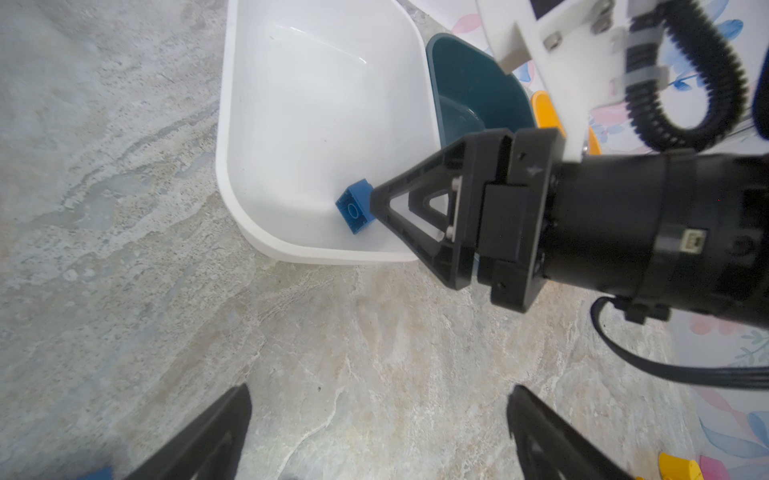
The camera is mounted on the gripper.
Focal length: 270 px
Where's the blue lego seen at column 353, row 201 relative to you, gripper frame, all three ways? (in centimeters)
1.8 centimetres left, 1.9 centimetres up and 15.1 centimetres forward.

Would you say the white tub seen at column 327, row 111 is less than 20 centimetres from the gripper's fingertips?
Nope.

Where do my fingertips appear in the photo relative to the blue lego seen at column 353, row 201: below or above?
Below.

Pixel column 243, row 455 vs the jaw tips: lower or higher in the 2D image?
Lower.

